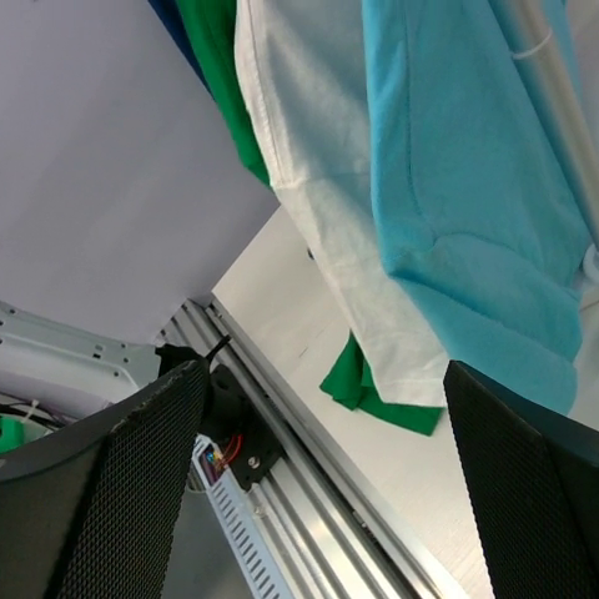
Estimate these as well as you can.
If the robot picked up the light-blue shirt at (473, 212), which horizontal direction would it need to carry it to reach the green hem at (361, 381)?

Left.

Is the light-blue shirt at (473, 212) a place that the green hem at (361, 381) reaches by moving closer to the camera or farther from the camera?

Closer.

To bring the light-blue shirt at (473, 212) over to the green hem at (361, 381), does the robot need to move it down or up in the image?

Down.

